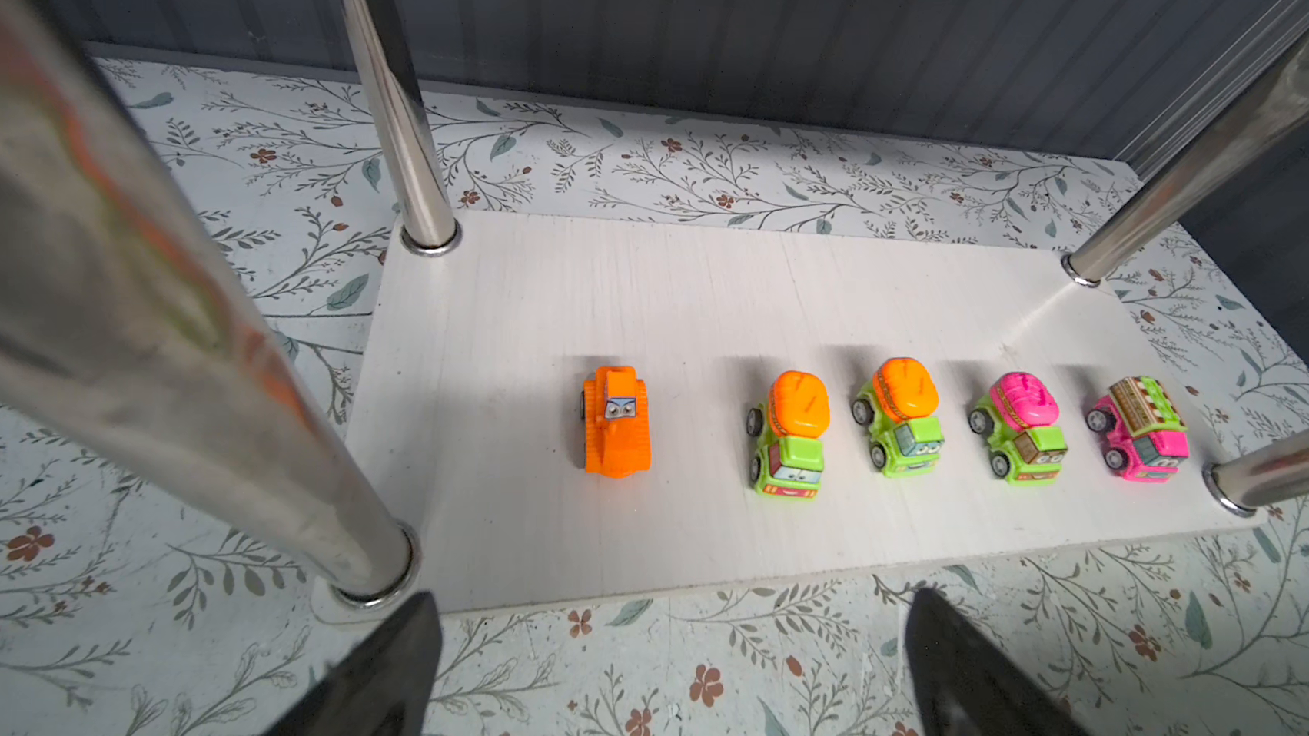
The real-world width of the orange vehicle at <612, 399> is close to 2.7 centimeters.
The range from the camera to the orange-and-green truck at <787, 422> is 23.3 centimeters.
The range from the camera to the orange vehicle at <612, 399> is 22.0 centimeters.
